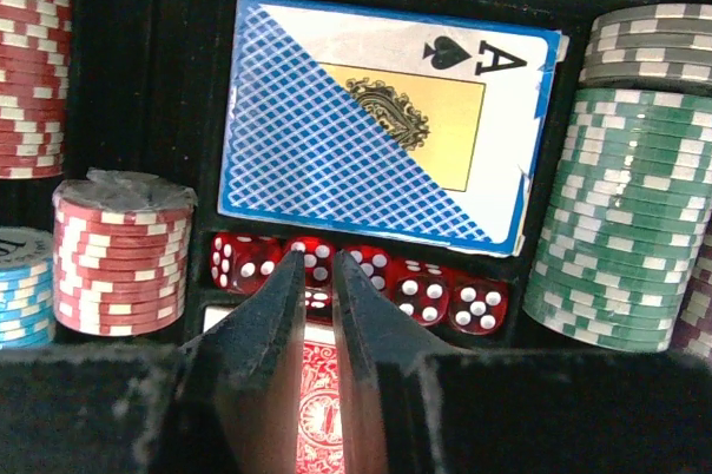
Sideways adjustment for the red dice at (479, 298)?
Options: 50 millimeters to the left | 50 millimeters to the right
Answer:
50 millimeters to the right
